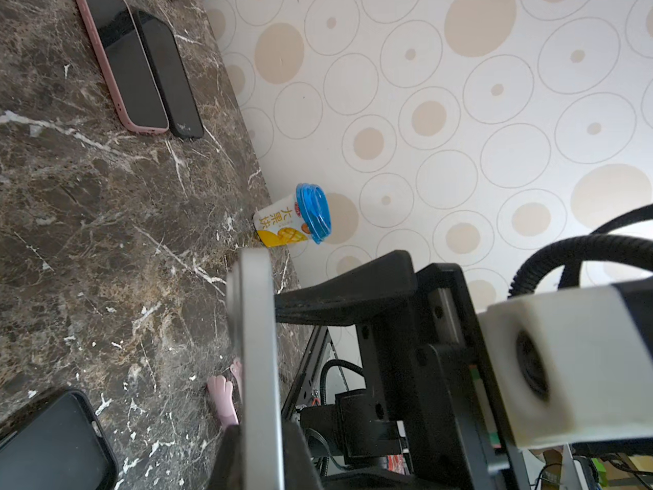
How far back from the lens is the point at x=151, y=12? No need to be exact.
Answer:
427 mm
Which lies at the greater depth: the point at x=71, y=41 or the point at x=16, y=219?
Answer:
the point at x=71, y=41
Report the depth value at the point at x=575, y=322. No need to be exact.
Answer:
97 mm
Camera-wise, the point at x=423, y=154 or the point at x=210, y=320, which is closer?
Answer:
the point at x=210, y=320
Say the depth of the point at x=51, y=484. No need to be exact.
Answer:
179 mm
